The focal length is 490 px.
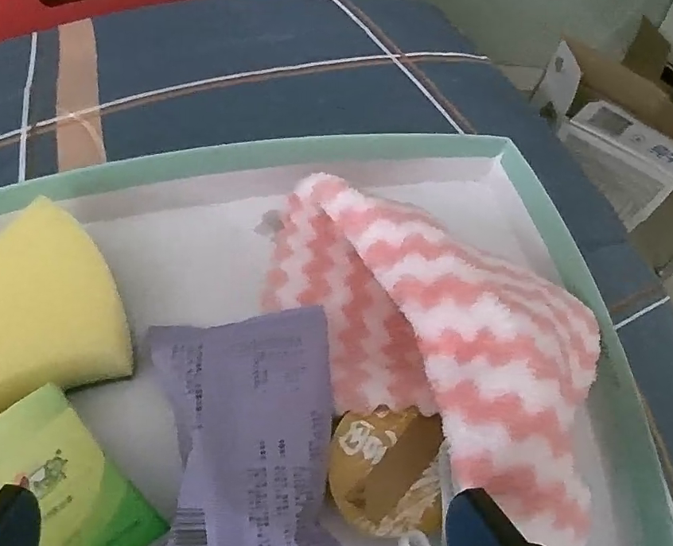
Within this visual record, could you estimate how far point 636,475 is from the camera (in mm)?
162

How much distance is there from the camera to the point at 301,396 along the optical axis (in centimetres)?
14.4

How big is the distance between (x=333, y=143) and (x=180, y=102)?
0.105 m

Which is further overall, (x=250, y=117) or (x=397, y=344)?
(x=250, y=117)

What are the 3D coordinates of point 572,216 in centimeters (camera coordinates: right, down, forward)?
(13.8, -3.6, 26.1)

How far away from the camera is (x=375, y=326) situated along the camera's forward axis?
0.176 meters

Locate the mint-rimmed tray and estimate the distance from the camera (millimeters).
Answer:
[548,221], 212 millimeters

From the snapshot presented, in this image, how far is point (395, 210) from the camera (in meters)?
0.179

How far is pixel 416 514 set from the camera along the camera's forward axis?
139 millimetres

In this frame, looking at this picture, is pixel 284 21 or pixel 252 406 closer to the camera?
pixel 252 406

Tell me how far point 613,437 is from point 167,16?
38.1 centimetres

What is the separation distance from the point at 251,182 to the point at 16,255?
0.335 feet

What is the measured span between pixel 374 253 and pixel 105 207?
0.112m

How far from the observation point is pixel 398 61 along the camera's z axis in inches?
12.30

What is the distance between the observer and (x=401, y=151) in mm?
219

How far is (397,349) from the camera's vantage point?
6.59 inches

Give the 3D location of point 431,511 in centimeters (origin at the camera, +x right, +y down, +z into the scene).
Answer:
(3.3, 7.3, 14.0)

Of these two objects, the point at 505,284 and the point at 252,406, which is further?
the point at 505,284
